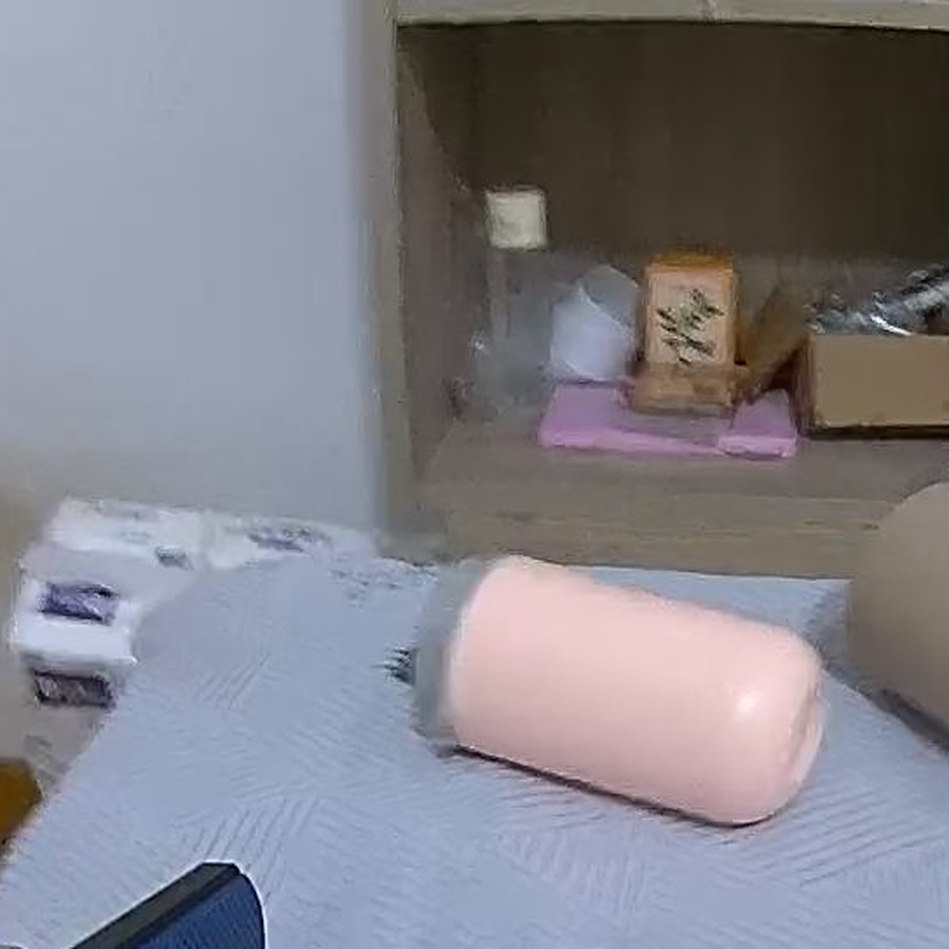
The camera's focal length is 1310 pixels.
(1) Suppose the picture is rotated 270 degrees counterclockwise. Is the pink cup then in the top or bottom half?
Solution: bottom
(2) Would the pink cup be on the right or left hand side of a person looking over the camera's shoulder?
Solution: right
